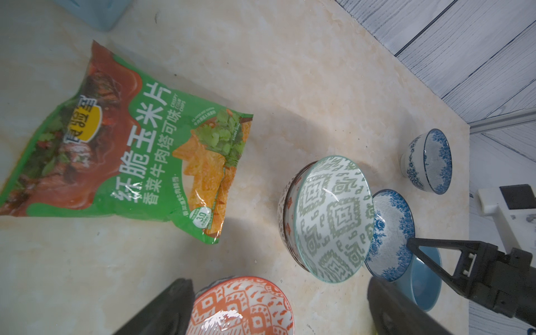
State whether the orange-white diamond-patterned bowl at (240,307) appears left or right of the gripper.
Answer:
left
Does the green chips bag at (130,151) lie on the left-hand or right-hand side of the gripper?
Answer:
left
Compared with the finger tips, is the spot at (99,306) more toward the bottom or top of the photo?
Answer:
bottom
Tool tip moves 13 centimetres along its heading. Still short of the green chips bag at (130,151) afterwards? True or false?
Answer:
false
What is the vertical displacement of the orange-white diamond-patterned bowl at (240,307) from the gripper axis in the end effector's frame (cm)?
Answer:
12.3 centimetres down
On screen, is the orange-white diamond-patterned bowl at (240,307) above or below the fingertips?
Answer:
below
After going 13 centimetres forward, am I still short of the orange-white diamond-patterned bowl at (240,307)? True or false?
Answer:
false
